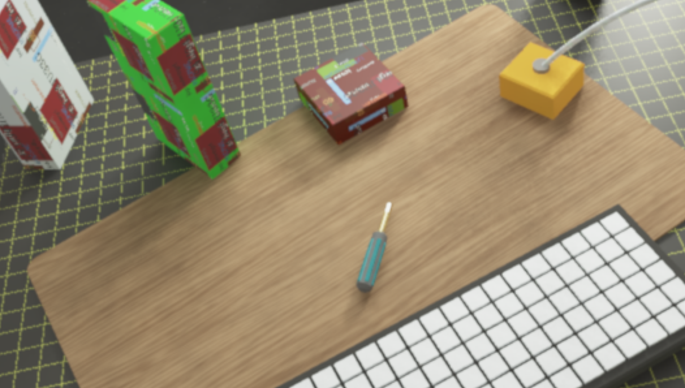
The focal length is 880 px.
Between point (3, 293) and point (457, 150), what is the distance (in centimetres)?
43.4

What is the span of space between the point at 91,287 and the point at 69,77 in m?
0.239

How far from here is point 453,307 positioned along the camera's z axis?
690 mm

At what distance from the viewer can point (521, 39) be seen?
0.890 m

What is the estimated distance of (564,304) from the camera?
2.210 feet

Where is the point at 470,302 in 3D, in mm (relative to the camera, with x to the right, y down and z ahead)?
(101, 86, 690)

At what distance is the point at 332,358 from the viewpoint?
68.6 centimetres

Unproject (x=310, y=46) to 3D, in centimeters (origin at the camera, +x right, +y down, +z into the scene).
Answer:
(-3.4, -16.0, 94.7)

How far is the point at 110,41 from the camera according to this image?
78.9cm

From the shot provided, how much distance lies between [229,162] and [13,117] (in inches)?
8.11

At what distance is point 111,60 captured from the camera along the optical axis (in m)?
0.992

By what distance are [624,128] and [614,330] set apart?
0.727 ft

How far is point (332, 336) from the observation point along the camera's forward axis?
2.343ft

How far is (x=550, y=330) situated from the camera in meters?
0.662
